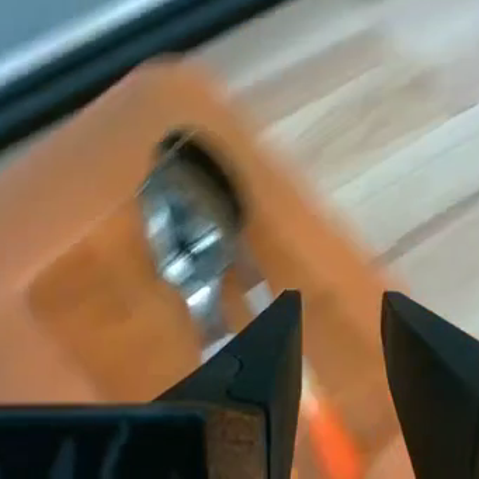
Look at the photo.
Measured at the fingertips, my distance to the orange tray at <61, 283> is 153 mm.
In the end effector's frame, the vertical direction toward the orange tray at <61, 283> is down.
